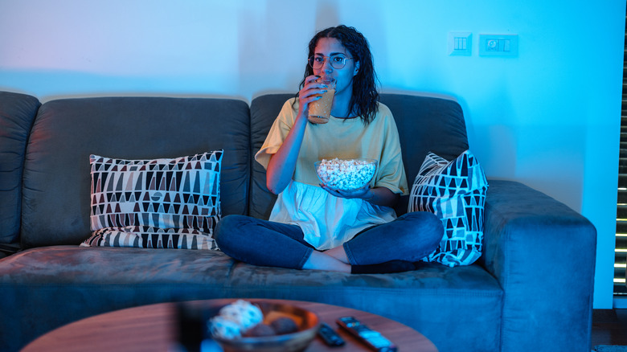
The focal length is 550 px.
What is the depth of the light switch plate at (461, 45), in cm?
237.1
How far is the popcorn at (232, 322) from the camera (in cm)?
86.0
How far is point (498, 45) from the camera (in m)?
2.365
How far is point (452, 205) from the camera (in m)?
1.707
